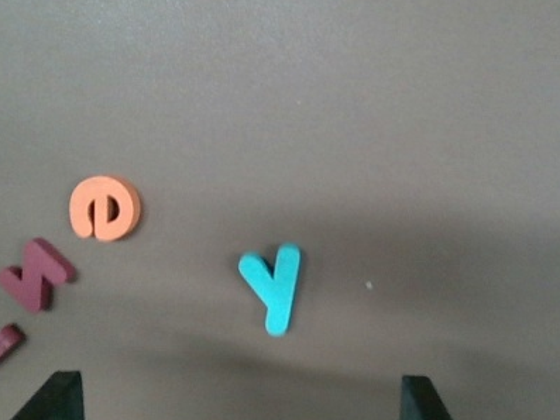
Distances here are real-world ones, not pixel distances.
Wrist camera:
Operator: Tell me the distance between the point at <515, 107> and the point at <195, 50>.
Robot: Around 0.122 m, point to point.
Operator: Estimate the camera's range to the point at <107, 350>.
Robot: 0.228 m from the camera.
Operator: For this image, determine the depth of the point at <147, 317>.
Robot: 0.224 m from the camera.
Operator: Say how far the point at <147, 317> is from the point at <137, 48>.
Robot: They're about 0.107 m apart.
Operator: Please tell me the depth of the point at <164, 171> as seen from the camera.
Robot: The camera is 0.213 m from the point at <164, 171>.
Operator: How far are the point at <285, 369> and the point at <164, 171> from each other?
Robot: Somewhere around 0.094 m.
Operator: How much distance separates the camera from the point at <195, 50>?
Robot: Approximately 0.205 m.
